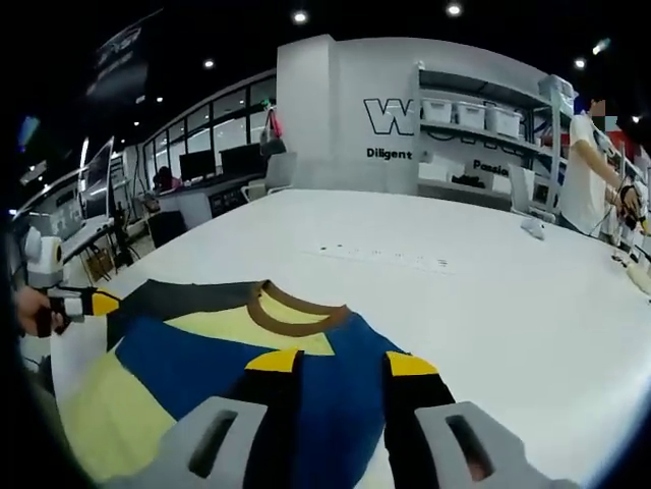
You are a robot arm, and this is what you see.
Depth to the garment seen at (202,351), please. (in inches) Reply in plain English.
From the viewpoint of this photo, the garment seen at (202,351) is 7.3 in away.
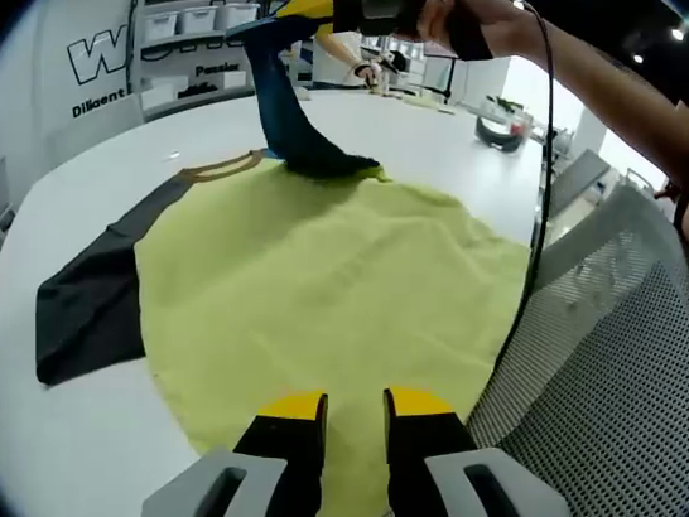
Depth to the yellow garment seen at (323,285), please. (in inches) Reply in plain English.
From the viewpoint of this photo, the yellow garment seen at (323,285) is 8.0 in away.
